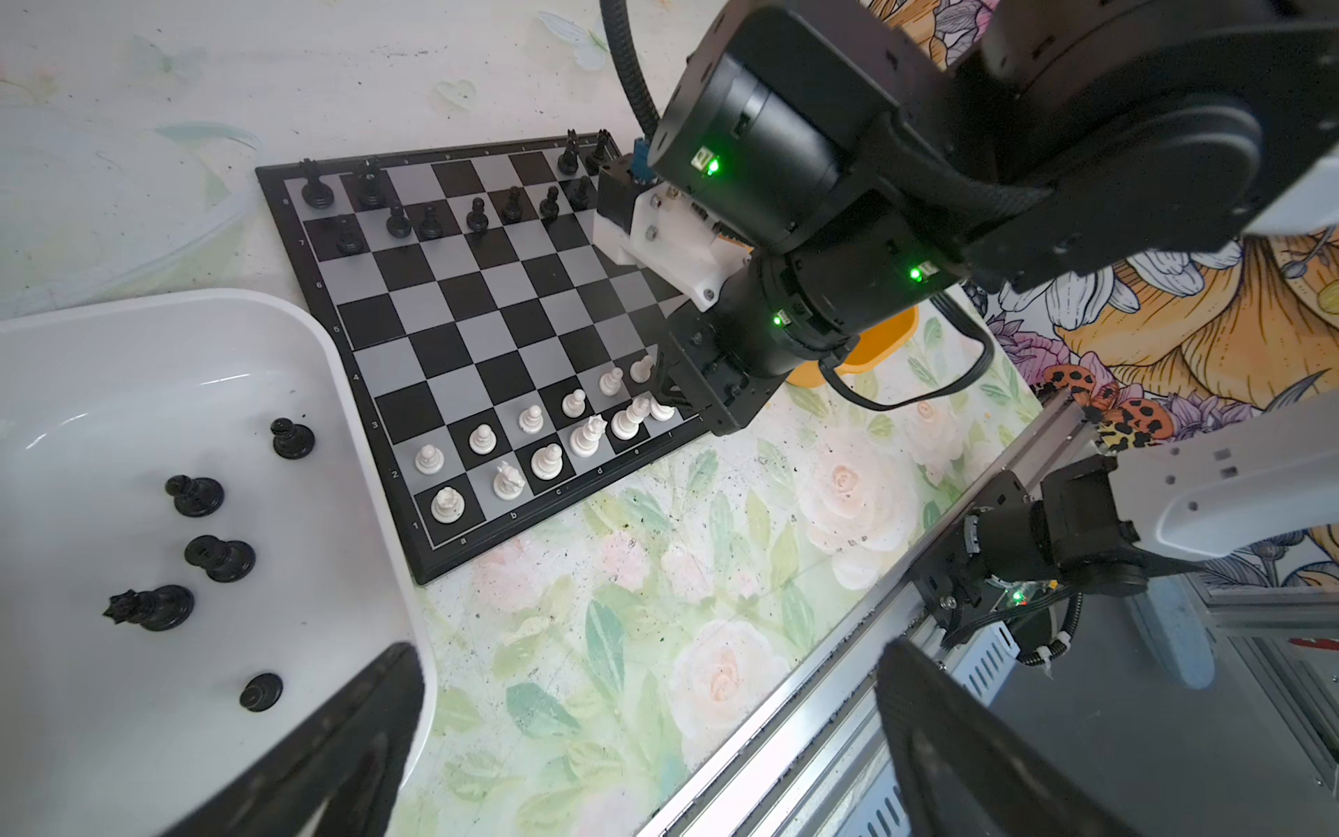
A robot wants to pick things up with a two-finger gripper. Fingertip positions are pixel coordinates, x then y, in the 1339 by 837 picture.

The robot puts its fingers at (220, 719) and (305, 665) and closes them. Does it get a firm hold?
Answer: Yes

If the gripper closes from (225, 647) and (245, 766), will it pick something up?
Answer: No

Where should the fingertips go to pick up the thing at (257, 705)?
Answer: [[252, 635], [275, 751]]

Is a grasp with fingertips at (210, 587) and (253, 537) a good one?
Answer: Yes

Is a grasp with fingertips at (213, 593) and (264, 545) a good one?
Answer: Yes

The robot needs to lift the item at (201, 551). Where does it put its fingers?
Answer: [[197, 601], [257, 520]]

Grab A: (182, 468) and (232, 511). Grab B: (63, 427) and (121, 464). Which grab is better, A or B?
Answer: A

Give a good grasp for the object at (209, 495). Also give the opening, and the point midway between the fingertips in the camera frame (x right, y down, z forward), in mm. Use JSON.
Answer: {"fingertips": [[160, 536], [232, 458]], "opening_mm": 45, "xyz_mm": [-243, 47, 252]}

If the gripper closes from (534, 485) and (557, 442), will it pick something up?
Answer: Yes

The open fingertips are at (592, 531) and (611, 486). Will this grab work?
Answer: No

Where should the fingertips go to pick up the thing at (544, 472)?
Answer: [[531, 432], [559, 497]]

